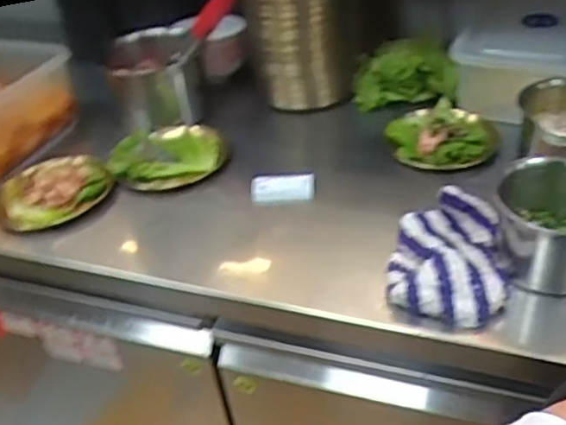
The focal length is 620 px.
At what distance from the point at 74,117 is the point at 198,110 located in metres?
0.209

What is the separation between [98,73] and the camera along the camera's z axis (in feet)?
3.384

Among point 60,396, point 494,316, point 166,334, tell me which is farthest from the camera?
point 60,396

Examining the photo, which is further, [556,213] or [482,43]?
[482,43]

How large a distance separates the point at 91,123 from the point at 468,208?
672 millimetres

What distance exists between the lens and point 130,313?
2.710 feet

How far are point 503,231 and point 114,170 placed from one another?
559mm

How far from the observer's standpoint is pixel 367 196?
928mm

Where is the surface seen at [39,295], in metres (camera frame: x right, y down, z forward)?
(-0.336, 0.115, 0.872)

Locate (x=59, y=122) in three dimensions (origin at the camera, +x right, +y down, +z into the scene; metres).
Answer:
(-0.361, -0.146, 1.022)

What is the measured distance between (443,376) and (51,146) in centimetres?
70.8

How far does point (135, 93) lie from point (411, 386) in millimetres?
639

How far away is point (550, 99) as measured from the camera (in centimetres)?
80.1

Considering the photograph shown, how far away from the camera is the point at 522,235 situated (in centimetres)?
67.9

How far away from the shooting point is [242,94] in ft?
3.423

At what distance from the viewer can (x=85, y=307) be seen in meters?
0.854

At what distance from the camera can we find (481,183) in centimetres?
90.0

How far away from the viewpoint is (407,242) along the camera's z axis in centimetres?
73.8

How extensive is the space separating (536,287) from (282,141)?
527 mm

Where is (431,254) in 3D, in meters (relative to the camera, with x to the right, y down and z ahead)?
(0.165, 0.046, 0.681)

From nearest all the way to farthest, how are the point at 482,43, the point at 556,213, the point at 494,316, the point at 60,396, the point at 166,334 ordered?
the point at 494,316, the point at 556,213, the point at 166,334, the point at 482,43, the point at 60,396

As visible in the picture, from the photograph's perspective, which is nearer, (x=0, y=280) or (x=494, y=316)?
(x=494, y=316)
